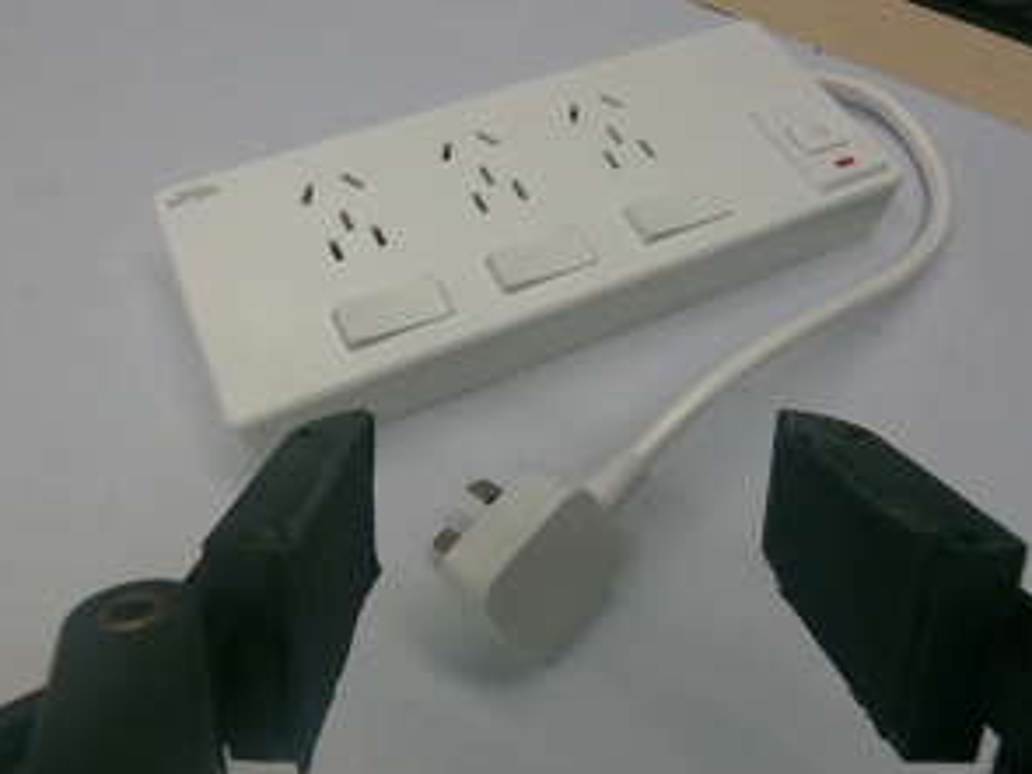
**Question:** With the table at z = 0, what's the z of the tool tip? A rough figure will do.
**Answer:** Approx. 9 cm.

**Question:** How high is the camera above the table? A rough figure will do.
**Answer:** Approx. 19 cm.

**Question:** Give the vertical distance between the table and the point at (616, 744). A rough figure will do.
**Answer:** Approx. 0 cm.

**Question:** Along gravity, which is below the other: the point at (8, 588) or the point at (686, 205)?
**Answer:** The point at (8, 588).

